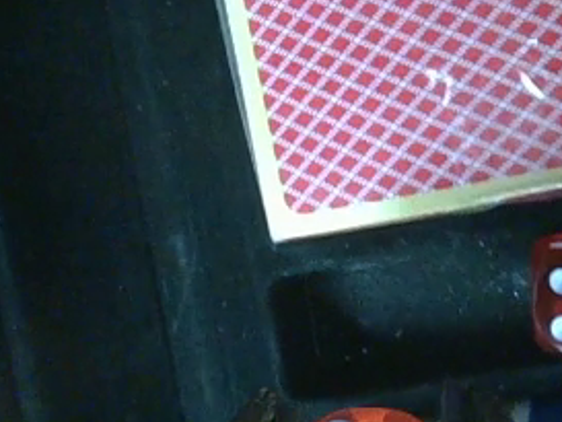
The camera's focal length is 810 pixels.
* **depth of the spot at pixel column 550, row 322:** 11 cm
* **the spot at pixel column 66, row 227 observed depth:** 14 cm
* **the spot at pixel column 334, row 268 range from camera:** 13 cm
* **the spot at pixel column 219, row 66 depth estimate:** 14 cm
